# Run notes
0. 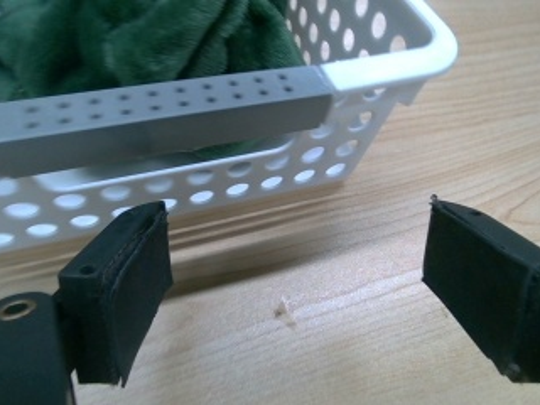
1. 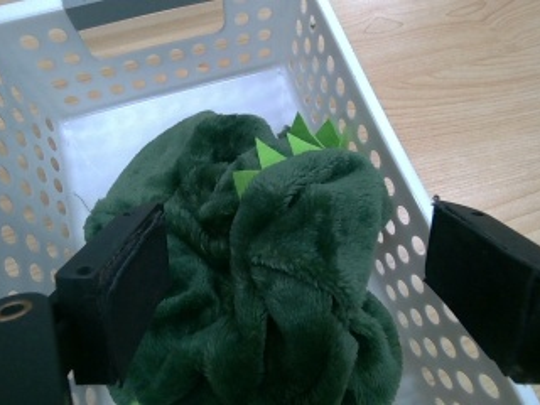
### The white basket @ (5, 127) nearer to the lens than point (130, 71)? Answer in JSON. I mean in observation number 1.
{"answer": true}

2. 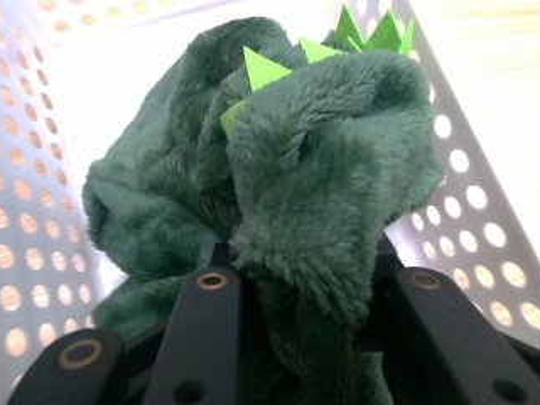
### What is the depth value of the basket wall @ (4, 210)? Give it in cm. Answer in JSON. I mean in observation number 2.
{"answer_cm": 12.5}

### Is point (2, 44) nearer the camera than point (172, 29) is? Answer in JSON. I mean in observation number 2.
{"answer": true}

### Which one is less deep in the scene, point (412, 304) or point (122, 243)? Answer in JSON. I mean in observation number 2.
{"answer": "point (412, 304)"}

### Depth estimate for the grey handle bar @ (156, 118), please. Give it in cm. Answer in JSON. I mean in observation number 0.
{"answer_cm": 8.1}

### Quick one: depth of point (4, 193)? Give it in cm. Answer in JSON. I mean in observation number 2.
{"answer_cm": 12.8}

